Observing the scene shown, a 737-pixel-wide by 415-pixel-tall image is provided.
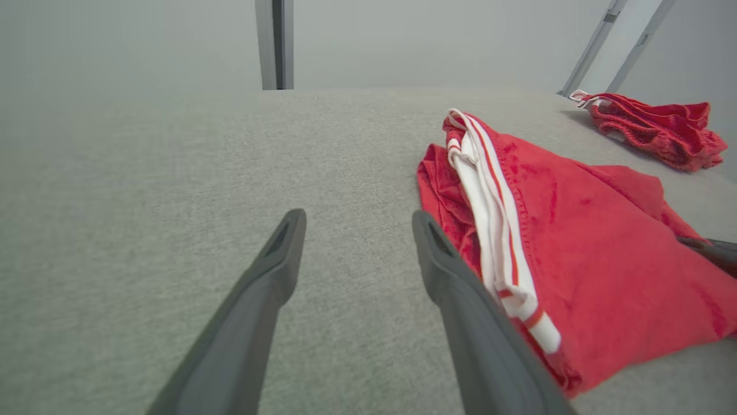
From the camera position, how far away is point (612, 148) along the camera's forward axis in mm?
313

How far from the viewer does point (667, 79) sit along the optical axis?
1009 millimetres

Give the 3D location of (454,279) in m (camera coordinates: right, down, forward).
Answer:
(0.023, 0.021, 0.073)

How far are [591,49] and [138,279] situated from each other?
4.584 feet

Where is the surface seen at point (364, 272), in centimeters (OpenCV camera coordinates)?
(-0.2, 3.9, 14.8)

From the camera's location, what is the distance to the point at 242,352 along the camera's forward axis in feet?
0.194

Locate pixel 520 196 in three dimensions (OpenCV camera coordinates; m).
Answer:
(0.093, -0.001, 0.170)

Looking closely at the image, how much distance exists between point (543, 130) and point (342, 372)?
324 mm

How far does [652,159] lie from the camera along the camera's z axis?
1.017ft

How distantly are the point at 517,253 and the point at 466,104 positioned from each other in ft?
0.805

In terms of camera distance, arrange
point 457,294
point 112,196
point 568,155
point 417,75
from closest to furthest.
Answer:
point 457,294, point 112,196, point 568,155, point 417,75

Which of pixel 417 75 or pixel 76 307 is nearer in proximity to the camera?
pixel 76 307

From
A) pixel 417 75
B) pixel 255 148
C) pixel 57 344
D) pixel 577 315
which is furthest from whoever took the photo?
pixel 417 75

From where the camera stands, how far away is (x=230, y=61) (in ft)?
1.813

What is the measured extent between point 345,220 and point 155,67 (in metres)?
0.559

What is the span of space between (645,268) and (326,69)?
0.653m

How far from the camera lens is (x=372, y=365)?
0.116 metres

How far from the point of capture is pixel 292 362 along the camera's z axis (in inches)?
4.45

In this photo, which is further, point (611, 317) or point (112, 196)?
point (112, 196)

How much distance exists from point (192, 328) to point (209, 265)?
0.104ft

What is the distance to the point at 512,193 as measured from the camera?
16.7cm

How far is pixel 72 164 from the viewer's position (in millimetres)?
186

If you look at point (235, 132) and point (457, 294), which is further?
point (235, 132)
